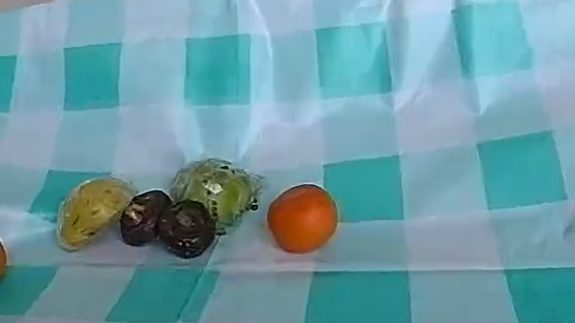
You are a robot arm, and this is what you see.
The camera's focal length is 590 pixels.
**Passing an item from the spot of the small orange at (303, 214) to the spot of the dark fruit at (138, 219), which image direction does it move: right or left?
1. right
2. left**
2

**Of the small orange at (303, 214) or the dark fruit at (138, 219), which one would someone be wrong to call the one on the right in this photo?
1. the dark fruit
2. the small orange**
1

